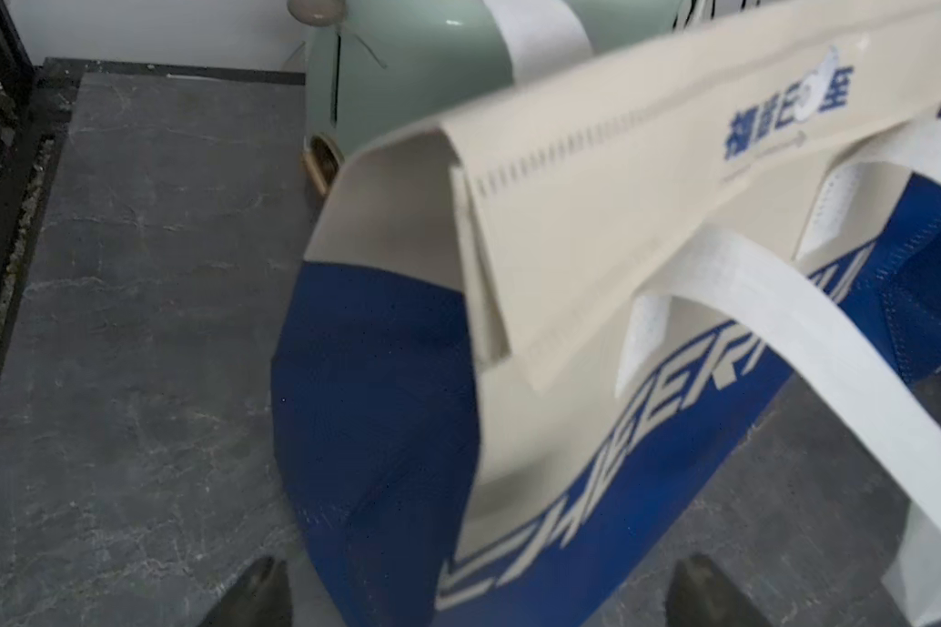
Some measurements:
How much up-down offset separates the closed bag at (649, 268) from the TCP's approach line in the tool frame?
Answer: Up by 1.4 inches.
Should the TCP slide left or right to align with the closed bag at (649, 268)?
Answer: Right.
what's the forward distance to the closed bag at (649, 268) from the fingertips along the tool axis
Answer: About 1.2 inches.
